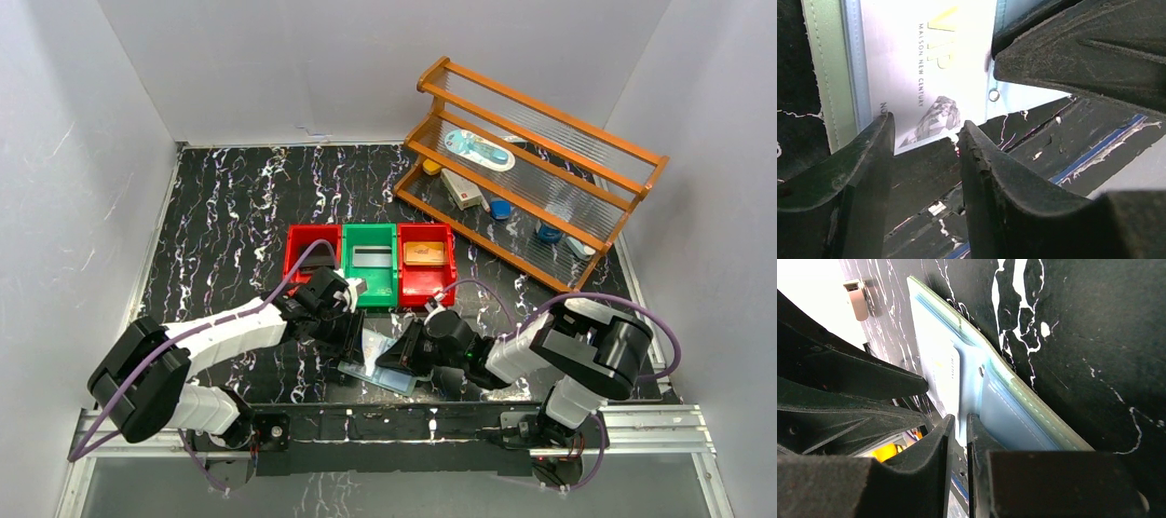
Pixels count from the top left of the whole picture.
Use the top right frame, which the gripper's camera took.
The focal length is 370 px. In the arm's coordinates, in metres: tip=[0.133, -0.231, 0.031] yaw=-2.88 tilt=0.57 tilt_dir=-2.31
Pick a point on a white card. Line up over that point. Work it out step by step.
White card: at (916, 14)
Spot straight below the gripper: (913, 109)
Gap right in the image ≈ 0.002 m
Gap up in the image ≈ 0.043 m
Image right, in the arm's axes = (cos(yaw), sin(yaw)) = (cos(-2.88), sin(-2.88)) = (-0.966, -0.259)
Image up, in the arm's axes = (-sin(yaw), cos(yaw)) = (0.259, -0.966)
Move = gap right × image right + gap up × image up = 0.002 × (-0.966, -0.259) + 0.043 × (0.259, -0.966) = (0.009, -0.042) m
New position = tip + move = (0.133, -0.231) + (0.009, -0.042) = (0.142, -0.273) m
Distance to move = √(0.009² + (-0.042)²) = 0.043 m
Lined up to begin with (within 0.02 m)? 0.043 ≥ 0.02, so no
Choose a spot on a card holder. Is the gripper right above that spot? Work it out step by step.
Card holder: at (812, 29)
Spot straight below the gripper: (913, 109)
Gap right in the image ≈ -0.034 m
Gap up in the image ≈ 0.043 m
Image right, in the arm's axes = (cos(yaw), sin(yaw)) = (cos(-2.88), sin(-2.88)) = (-0.966, -0.259)
Image up, in the arm's axes = (-sin(yaw), cos(yaw)) = (0.259, -0.966)
Move = gap right × image right + gap up × image up = -0.034 × (-0.966, -0.259) + 0.043 × (0.259, -0.966) = (0.044, -0.033) m
New position = tip + move = (0.133, -0.231) + (0.044, -0.033) = (0.177, -0.264) m
Distance to move = √(0.044² + (-0.033)²) = 0.055 m
Lined up (within 0.02 m)? 0.055 ≥ 0.02, so no
